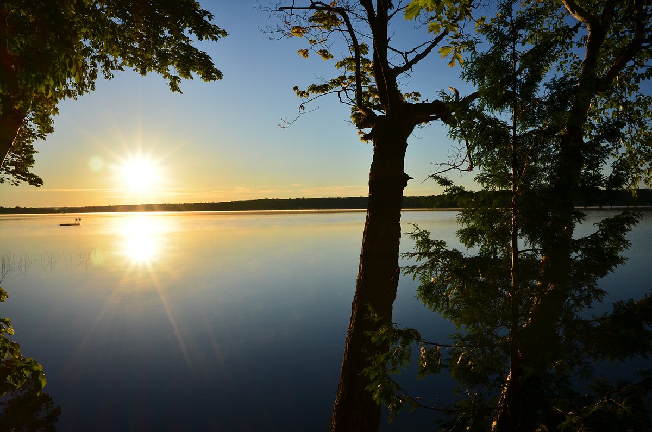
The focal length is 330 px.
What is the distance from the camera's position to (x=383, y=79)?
636 centimetres

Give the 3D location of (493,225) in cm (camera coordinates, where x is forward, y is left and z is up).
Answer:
(441, -222, -13)

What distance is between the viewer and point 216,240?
49656 millimetres

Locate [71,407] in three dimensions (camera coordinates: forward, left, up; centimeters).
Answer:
(945, 720, -542)

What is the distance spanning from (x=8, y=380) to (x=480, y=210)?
6.98 metres

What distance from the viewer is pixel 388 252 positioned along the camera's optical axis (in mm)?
5781

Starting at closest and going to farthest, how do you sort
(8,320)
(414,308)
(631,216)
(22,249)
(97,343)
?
(631,216) < (8,320) < (97,343) < (414,308) < (22,249)

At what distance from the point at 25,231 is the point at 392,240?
87.9 metres

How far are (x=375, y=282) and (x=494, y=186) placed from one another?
2467 mm

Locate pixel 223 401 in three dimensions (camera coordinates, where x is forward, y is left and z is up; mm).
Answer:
(9898, 3057, -5518)

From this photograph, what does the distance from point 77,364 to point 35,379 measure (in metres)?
9.19

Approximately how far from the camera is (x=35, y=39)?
421 cm

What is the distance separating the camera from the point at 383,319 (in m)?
4.78

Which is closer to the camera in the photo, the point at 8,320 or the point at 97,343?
the point at 8,320

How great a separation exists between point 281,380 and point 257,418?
1705mm

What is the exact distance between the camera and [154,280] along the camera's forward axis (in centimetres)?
2528

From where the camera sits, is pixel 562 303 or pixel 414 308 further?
pixel 414 308

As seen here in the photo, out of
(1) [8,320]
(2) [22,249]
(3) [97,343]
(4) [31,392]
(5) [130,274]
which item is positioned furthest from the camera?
(2) [22,249]

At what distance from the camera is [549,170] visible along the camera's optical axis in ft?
13.6

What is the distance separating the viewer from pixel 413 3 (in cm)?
303

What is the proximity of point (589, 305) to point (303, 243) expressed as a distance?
4026cm

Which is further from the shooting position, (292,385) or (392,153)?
(292,385)

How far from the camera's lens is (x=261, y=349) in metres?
13.2
